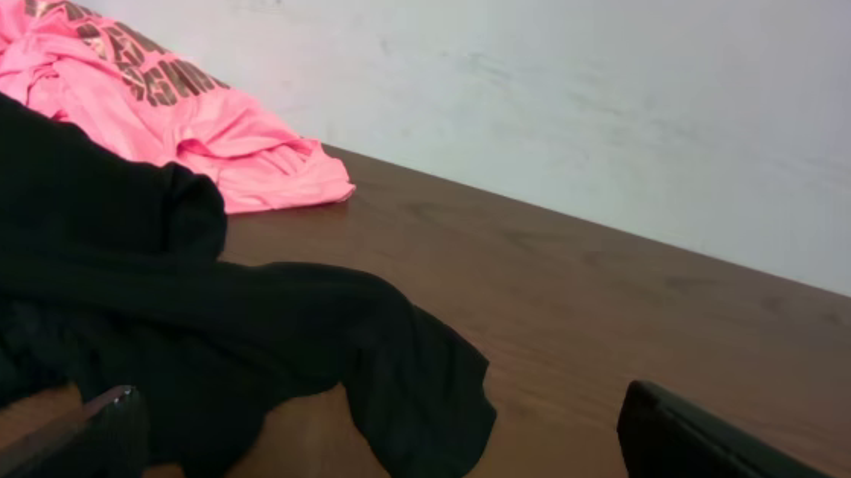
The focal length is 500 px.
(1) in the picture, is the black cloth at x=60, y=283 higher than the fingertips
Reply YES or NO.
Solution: YES
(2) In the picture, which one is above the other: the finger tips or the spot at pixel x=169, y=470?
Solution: the finger tips
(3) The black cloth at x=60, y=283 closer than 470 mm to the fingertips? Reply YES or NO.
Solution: YES
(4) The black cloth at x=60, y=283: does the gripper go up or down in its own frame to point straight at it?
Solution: down
